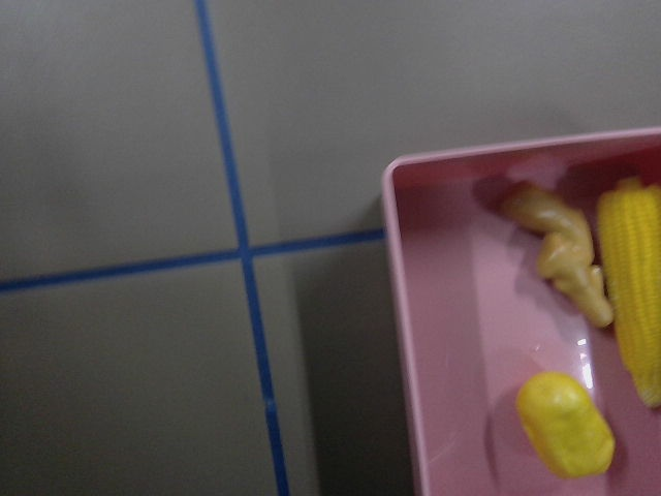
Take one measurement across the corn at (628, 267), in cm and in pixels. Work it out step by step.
Physical size ≈ 15.8 cm
Edges: (628, 179), (628, 370)
Size in the image = 370 - 179 = 191 px
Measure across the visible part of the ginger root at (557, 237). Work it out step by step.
Physical size ≈ 13.7 cm
Edges: (524, 181), (609, 323)
Size in the image = √((609 - 524)² + (323 - 181)²) = 165 px
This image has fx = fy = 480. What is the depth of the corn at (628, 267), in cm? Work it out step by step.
Distance from the camera = focal length · physical size / size in the image = 480 · 15.8 / 191 = 39.7 cm
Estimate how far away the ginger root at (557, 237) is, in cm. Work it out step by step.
Distance from the camera = focal length · physical size / size in the image = 480 · 13.7 / 165 = 39.9 cm
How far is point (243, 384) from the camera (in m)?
0.420
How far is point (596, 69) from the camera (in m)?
0.408
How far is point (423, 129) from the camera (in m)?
0.410
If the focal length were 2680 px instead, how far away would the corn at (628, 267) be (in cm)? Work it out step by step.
Distance from the camera = focal length · physical size / size in the image = 2680 · 15.8 / 191 = 221.7 cm
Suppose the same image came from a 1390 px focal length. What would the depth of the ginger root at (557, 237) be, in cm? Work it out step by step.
Distance from the camera = focal length · physical size / size in the image = 1390 · 13.7 / 165 = 115.4 cm
